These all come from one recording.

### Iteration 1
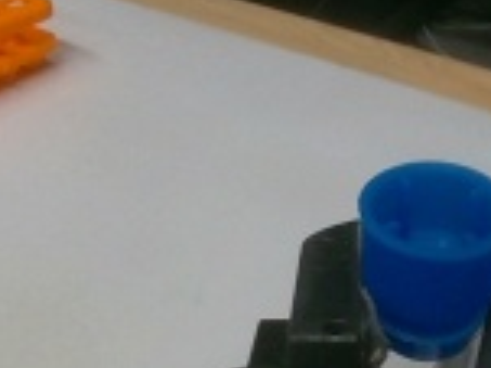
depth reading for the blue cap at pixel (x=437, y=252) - 7.2 cm
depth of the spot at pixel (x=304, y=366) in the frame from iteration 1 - 7.3 cm

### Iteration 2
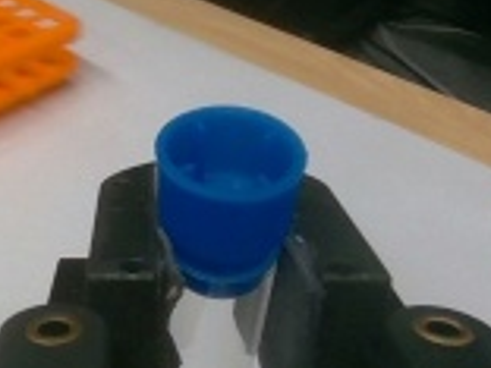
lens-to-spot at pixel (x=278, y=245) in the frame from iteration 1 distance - 36.6 cm
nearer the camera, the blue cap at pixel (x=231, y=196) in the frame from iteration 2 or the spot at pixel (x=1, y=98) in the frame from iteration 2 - The blue cap at pixel (x=231, y=196) in the frame from iteration 2

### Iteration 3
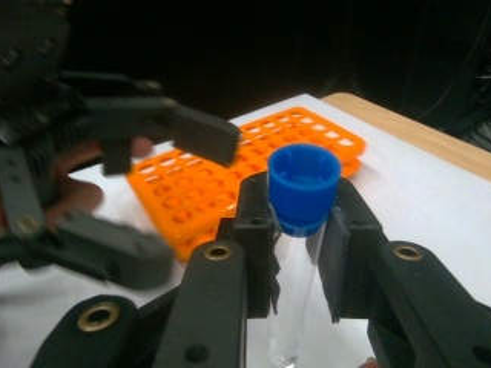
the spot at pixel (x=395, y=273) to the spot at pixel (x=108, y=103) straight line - 16.3 cm
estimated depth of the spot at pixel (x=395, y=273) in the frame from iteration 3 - 6.1 cm

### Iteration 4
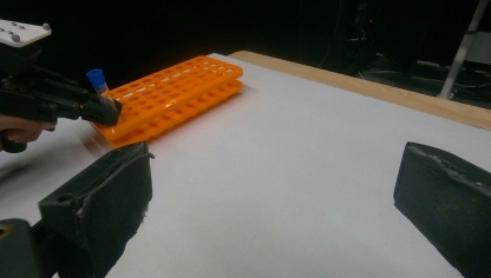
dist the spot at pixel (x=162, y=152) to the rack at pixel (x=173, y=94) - 9.3 cm
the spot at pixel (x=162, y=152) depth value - 35.5 cm
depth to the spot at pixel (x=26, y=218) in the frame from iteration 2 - 36.2 cm

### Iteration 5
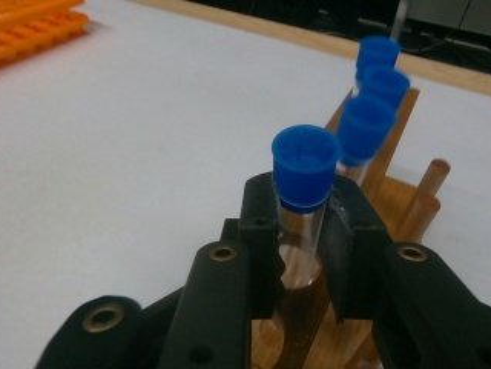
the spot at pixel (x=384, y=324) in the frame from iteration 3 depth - 6.9 cm

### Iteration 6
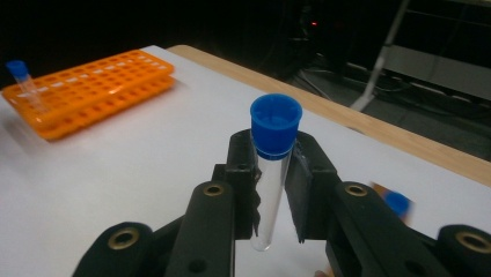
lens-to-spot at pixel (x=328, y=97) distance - 173.4 cm
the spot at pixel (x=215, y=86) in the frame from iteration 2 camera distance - 49.1 cm
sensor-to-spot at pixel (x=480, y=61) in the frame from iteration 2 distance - 192.7 cm
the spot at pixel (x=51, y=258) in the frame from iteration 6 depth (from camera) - 24.7 cm
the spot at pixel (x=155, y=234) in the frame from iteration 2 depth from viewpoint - 7.9 cm
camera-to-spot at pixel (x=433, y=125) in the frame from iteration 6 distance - 154.1 cm
